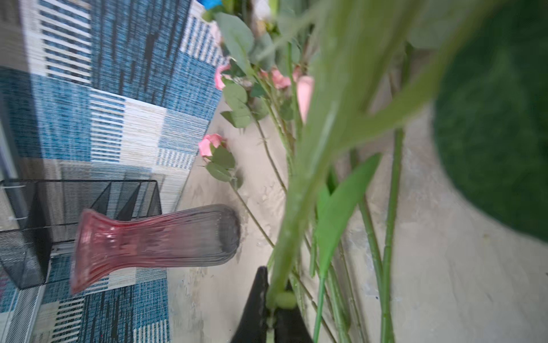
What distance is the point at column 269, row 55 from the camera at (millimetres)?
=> 215 millimetres
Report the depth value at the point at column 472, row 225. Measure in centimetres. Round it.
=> 13 centimetres
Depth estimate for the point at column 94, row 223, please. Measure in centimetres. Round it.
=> 24 centimetres
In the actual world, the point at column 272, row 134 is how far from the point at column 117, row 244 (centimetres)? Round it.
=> 25 centimetres
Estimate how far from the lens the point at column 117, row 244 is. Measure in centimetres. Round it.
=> 25 centimetres
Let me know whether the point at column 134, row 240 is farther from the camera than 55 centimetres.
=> No
